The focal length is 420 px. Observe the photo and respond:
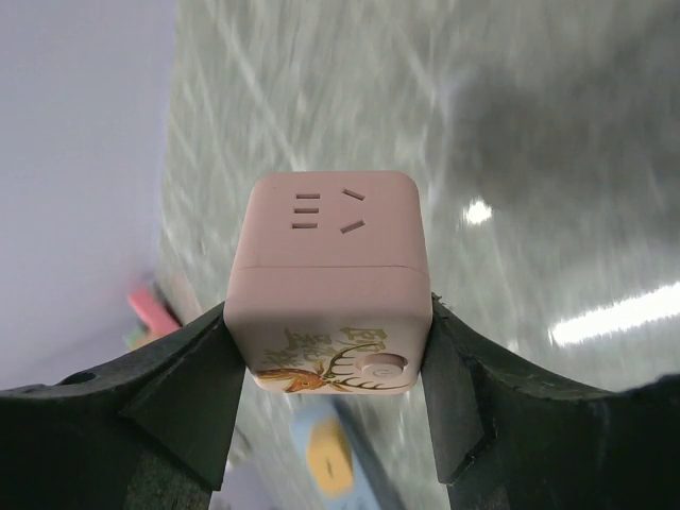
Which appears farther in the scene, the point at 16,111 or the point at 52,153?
the point at 52,153

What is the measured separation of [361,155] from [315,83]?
1.80 inches

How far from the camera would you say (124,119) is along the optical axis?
356 millimetres

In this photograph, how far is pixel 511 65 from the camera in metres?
0.144

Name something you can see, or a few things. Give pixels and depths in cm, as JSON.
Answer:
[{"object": "pink socket cube", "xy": [330, 267], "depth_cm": 11.3}]

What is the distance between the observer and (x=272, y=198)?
13.2 centimetres

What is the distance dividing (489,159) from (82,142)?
0.340 metres

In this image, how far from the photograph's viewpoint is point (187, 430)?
93 mm

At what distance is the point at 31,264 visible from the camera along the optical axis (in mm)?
456

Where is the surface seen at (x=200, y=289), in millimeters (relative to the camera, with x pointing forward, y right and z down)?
(547, -194, 48)

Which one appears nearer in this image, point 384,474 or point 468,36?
point 468,36

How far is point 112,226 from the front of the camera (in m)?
0.498

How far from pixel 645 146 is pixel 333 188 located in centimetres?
9.6

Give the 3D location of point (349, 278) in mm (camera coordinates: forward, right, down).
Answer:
(111, 0, 7)

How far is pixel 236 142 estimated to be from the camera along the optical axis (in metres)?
0.309

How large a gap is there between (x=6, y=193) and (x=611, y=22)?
0.426 metres

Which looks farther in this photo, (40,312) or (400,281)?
(40,312)

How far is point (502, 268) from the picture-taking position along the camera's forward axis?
18.4 cm
